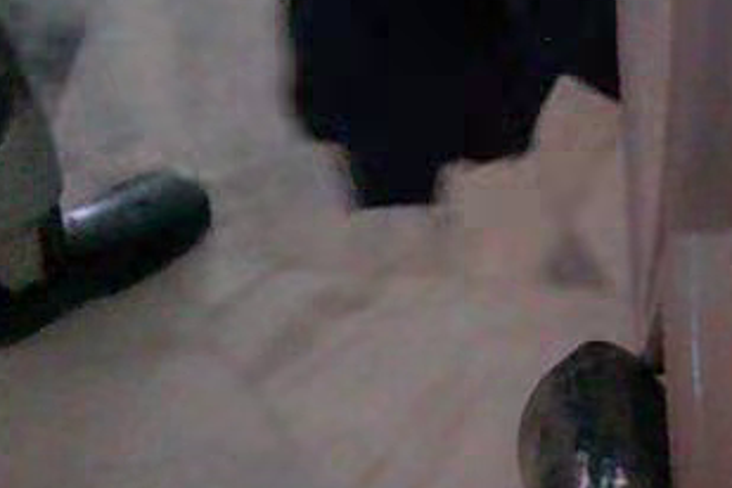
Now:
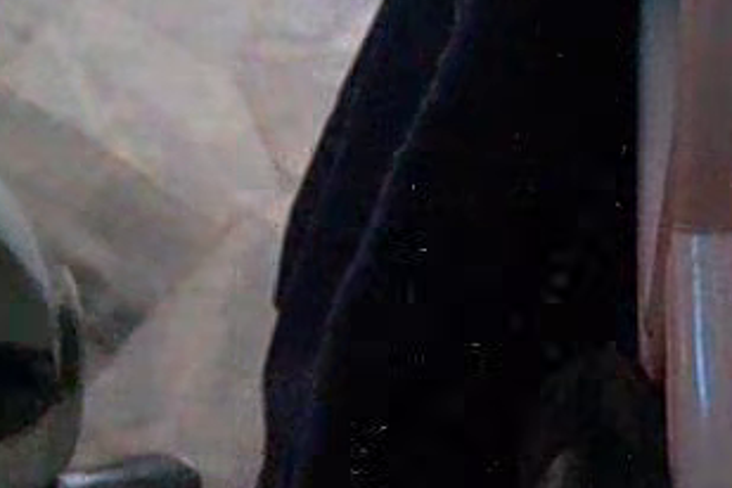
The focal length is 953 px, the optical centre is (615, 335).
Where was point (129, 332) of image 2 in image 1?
[73, 53]
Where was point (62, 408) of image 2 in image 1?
[21, 121]
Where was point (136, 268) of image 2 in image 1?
out of view
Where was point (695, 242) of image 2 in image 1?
moved
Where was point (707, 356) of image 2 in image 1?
moved
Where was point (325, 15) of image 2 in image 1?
out of view
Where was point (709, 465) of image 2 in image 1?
moved
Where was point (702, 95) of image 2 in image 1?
on the gripper
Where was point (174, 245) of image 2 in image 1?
out of view
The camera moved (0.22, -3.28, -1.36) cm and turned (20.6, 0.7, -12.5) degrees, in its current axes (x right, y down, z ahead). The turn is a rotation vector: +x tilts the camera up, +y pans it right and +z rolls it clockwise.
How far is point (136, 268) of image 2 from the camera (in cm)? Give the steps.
Same point in image 1: out of view, so can't triangulate
Estimated depth ≈ 80.2 cm
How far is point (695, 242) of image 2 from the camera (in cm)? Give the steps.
Same point in image 1: it moved, so can't triangulate
Estimated depth ≈ 7.6 cm
